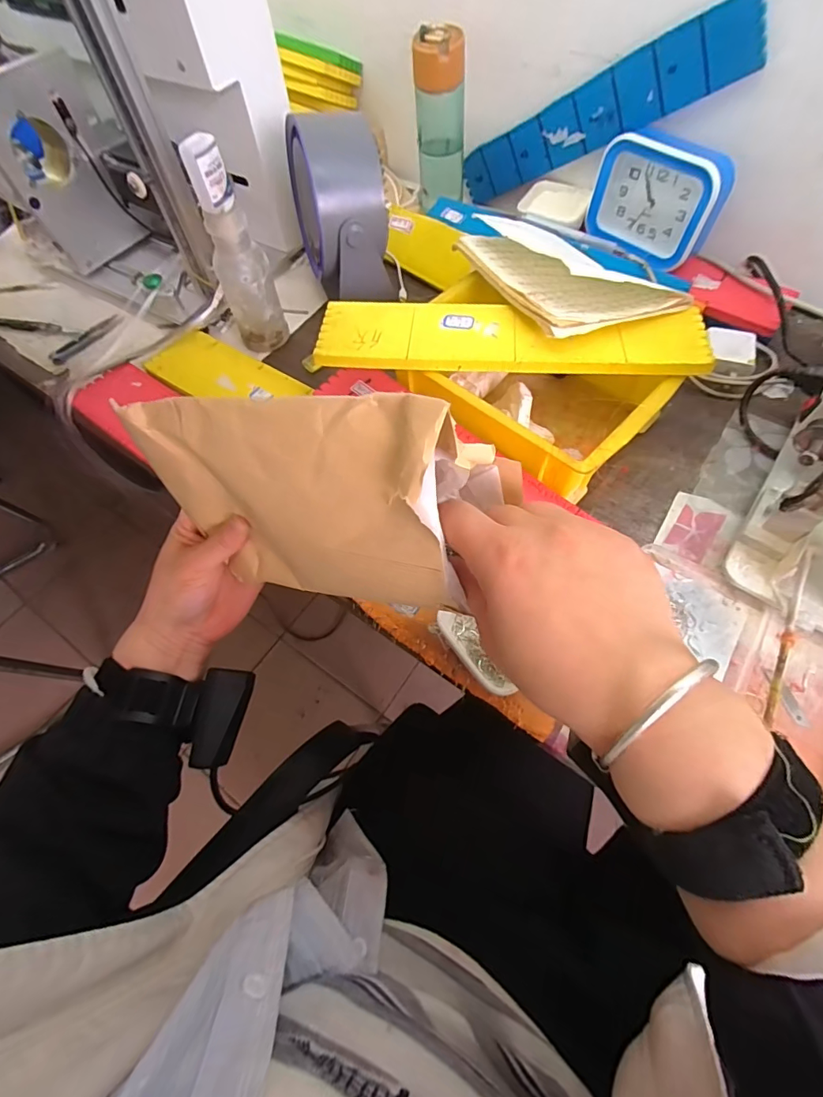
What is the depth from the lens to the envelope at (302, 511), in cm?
27.3
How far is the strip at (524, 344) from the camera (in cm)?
42.5
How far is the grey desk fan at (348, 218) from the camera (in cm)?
51.1
